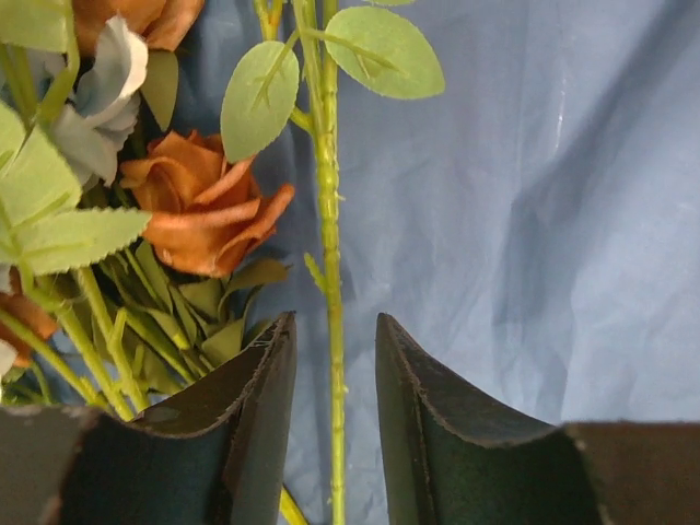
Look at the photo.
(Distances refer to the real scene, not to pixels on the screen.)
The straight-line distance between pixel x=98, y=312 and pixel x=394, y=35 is 11 centimetres.
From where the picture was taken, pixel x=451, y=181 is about 16 centimetres away.
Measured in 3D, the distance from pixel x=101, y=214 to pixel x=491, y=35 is 13 centimetres.
